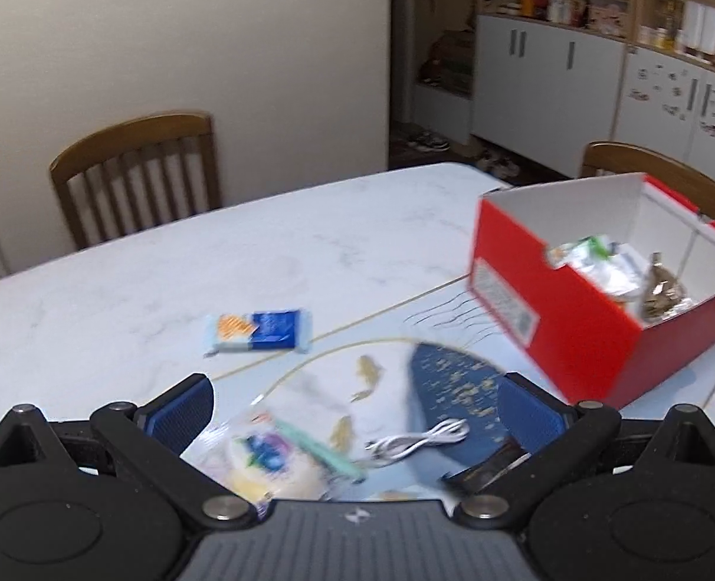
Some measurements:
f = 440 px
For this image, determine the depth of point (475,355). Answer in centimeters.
38.8 cm
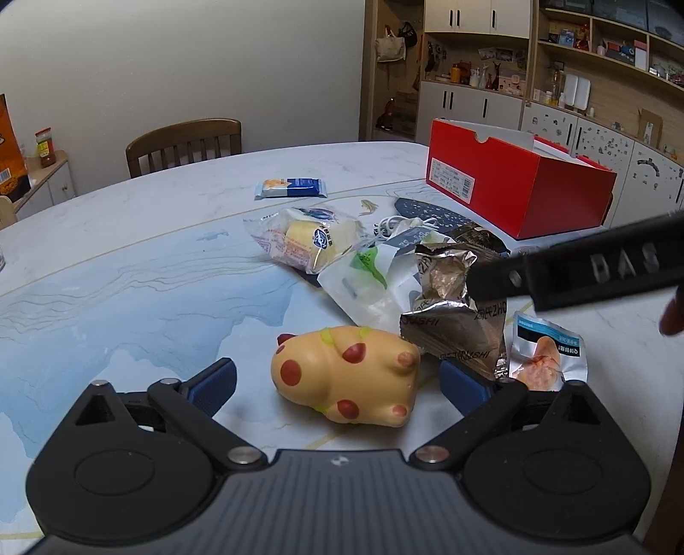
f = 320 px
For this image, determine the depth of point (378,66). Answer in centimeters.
269.8 cm
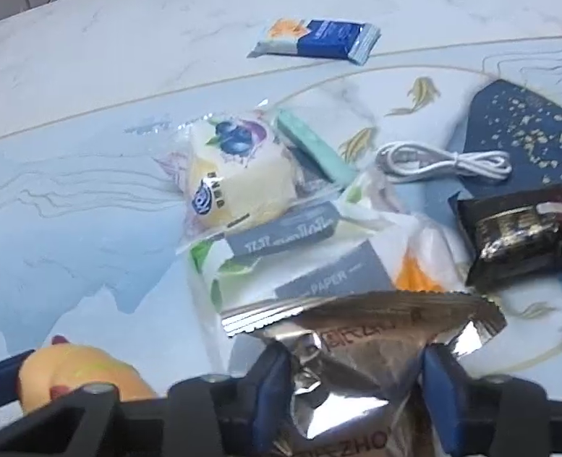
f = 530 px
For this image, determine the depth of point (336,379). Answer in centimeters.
13.4 cm
